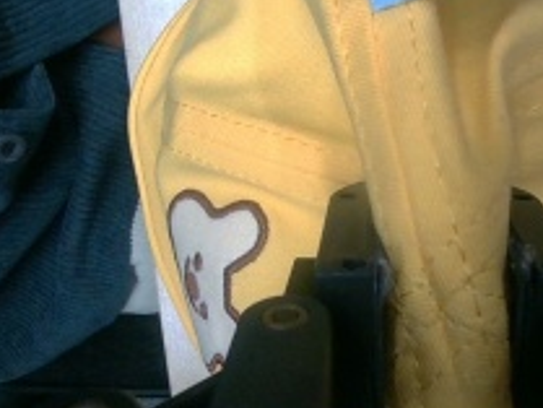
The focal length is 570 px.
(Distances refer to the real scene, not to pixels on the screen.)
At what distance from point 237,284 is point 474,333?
0.213ft

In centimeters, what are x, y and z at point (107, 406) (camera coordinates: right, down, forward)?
(-1.7, 2.1, 6.3)

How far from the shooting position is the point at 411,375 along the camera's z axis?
0.273 ft

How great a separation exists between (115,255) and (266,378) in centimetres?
24.3

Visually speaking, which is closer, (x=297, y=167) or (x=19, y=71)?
(x=297, y=167)

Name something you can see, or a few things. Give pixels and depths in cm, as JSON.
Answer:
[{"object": "hat", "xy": [435, 154], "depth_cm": 8.2}]

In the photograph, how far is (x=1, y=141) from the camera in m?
0.241

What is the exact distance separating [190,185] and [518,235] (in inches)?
3.55

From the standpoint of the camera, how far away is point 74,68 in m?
0.278

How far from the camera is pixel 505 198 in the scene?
8.6cm

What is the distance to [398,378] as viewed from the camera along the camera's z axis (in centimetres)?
8.4

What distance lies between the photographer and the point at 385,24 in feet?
0.270

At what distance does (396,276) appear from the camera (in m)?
0.084

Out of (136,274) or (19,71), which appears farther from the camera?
(136,274)

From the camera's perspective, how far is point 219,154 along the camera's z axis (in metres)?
0.142

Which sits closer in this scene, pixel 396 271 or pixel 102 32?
pixel 396 271

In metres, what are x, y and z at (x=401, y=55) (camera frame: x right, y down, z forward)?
(0.019, -0.022, 0.082)

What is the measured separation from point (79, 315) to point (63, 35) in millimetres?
137
